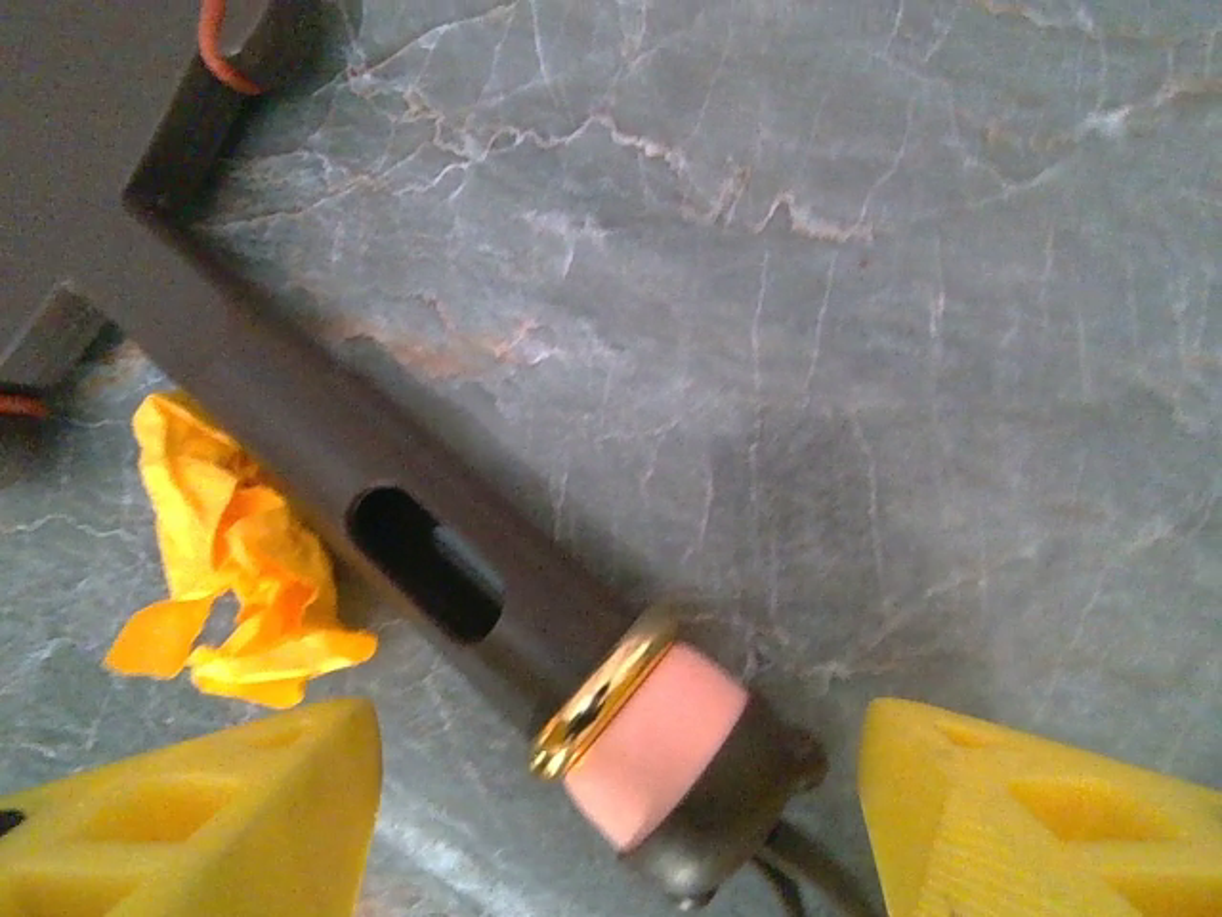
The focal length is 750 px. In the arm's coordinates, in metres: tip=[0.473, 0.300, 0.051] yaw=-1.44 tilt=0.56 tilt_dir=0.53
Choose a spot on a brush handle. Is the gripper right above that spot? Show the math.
Brush handle: pixel (270, 381)
Going straight down, the gripper lands at: (628, 724)
Offset right in the image ≈ -0.057 m
Offset up in the image ≈ 0.048 m
Image right, in the arm's axes = (cos(yaw), sin(yaw)) = (cos(-1.44), sin(-1.44)) = (0.130, -0.991)
Image up, in the arm's axes = (-sin(yaw), cos(yaw)) = (0.991, 0.130)
Move = offset right × image right + offset up × image up = -0.057 × (0.130, -0.991) + 0.048 × (0.991, 0.130) = (0.040, 0.063) m
Target = tip + move = (0.473, 0.300) + (0.040, 0.063) = (0.513, 0.363) m
Distance to move = √(0.040² + 0.063²) = 0.075 m
Lined up (within 0.02 m)? 0.075 ≥ 0.02, so no
